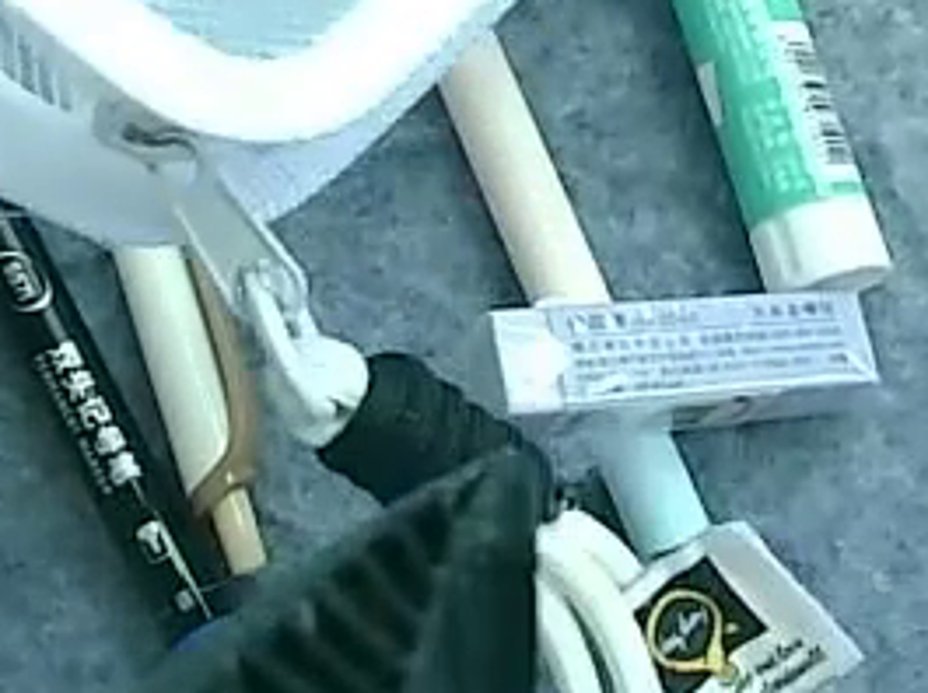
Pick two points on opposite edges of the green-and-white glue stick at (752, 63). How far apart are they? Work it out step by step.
True size ≈ 1.9 cm
Endpoints: (699, 81), (812, 44)
Size in pixels = √((812 - 699)² + (81 - 44)²) = 119 px
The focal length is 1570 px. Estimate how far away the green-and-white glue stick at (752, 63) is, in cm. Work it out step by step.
Distance from the camera = focal length · true size / size in pixels = 1570 · 1.9 / 119 = 25.1 cm
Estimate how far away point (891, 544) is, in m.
0.245
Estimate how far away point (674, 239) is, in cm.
25.7
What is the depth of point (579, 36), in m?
0.265
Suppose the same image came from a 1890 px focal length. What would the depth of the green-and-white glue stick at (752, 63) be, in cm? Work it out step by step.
Distance from the camera = focal length · true size / size in pixels = 1890 · 1.9 / 119 = 30.2 cm
